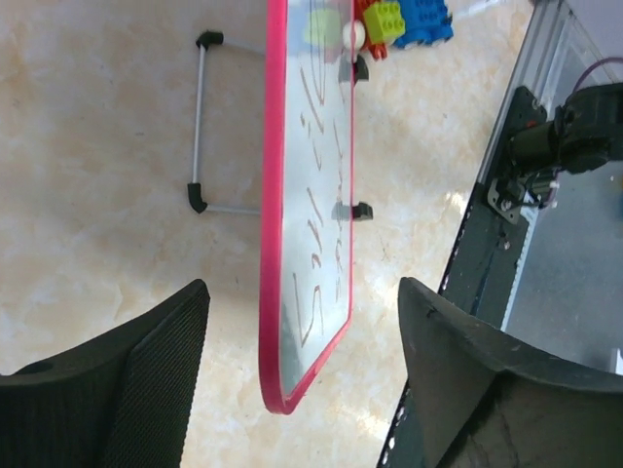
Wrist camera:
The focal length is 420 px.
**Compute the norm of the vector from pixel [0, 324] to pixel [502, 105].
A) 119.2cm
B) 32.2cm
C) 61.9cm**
C)

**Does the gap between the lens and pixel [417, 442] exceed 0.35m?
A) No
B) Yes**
B)

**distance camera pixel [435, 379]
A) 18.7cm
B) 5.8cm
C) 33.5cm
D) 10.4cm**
D)

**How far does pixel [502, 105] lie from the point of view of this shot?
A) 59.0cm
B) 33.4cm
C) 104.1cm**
A)

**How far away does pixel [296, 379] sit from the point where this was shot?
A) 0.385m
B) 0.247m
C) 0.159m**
C)

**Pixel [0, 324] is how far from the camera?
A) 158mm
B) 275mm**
B)

